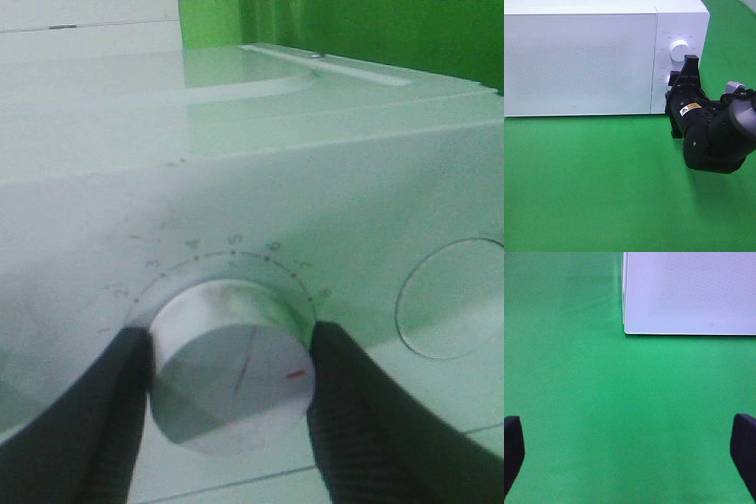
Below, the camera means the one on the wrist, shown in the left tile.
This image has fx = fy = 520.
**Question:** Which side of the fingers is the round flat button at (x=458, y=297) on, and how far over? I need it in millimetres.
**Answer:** About 60 millimetres to the right.

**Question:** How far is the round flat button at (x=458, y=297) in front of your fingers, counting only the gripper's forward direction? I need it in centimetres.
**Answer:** It's 1.7 centimetres.

